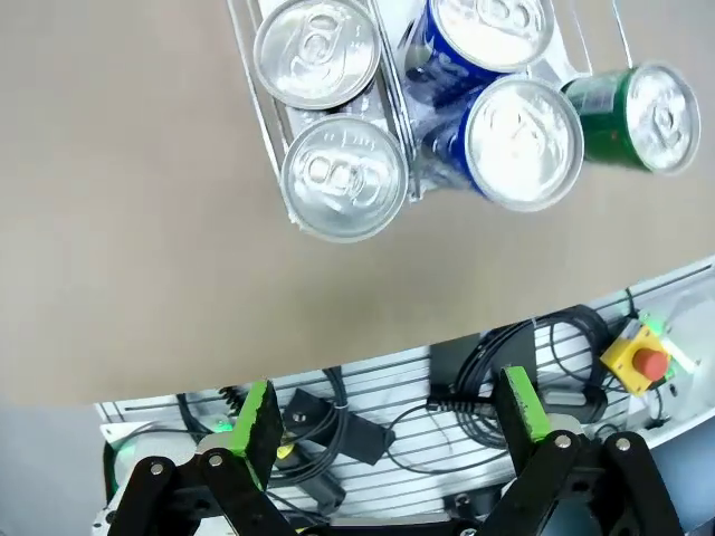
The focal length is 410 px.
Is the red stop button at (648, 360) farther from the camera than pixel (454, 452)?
No.
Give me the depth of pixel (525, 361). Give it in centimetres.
47.7 cm.
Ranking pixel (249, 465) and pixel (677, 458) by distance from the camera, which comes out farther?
Pixel (677, 458).
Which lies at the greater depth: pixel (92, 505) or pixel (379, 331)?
Pixel (92, 505).
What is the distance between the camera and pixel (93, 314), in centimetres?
31.5 cm.
